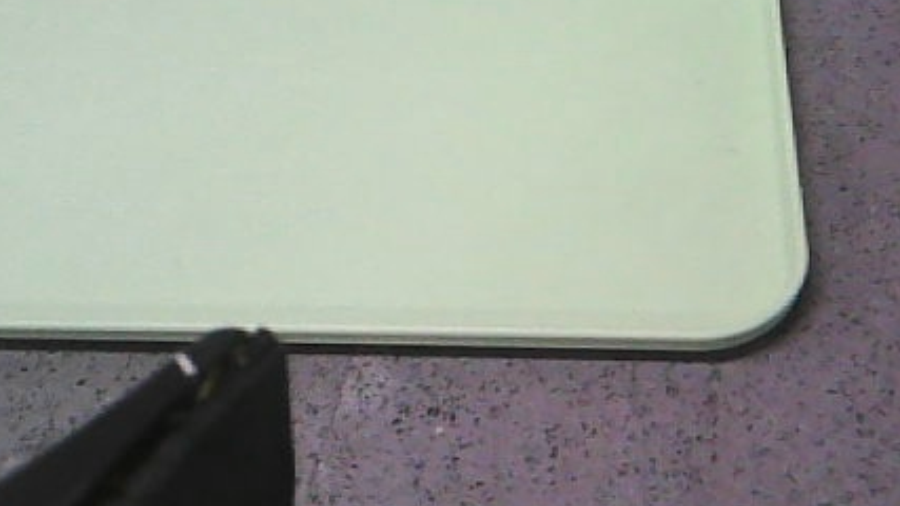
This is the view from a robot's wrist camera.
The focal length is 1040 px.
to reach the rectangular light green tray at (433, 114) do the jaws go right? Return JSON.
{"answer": false}

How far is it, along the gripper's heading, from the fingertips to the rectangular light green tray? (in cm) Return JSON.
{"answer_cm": 26.5}

